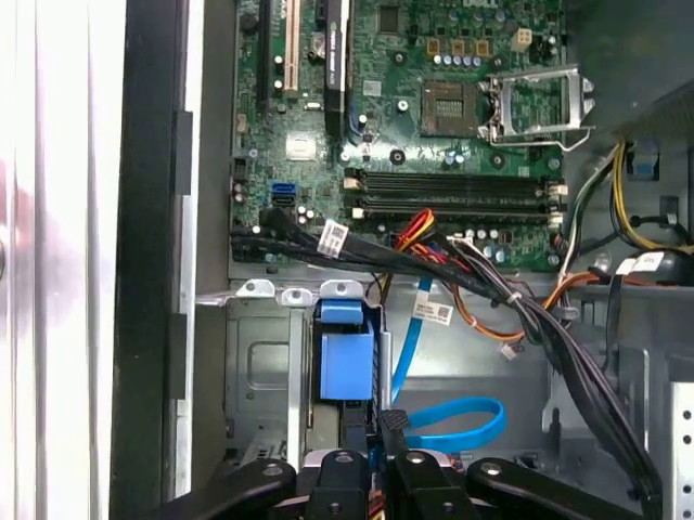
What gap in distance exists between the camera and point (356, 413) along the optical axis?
0.573ft

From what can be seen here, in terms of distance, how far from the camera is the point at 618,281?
247 millimetres

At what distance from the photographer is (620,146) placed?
0.311 metres

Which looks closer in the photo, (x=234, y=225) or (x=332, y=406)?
(x=332, y=406)

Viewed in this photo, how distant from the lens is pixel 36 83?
32.8 centimetres

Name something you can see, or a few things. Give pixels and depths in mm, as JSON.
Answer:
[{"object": "blue-framed disk", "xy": [345, 363], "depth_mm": 173}]

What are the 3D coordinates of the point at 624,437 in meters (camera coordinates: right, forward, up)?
(0.136, 0.207, -0.084)

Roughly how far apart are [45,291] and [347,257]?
24.7cm

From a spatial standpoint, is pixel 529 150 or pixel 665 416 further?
pixel 529 150

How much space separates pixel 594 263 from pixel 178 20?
32.0 centimetres

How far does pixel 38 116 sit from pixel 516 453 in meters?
0.452

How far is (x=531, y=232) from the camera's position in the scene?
32.0 centimetres

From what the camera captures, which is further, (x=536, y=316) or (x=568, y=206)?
(x=568, y=206)

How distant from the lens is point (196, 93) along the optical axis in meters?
0.164

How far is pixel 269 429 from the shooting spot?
1.059ft

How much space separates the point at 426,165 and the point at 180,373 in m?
0.232

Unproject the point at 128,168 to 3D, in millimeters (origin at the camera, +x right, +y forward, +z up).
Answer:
(-78, 155, 35)

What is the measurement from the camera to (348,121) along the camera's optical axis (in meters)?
0.306
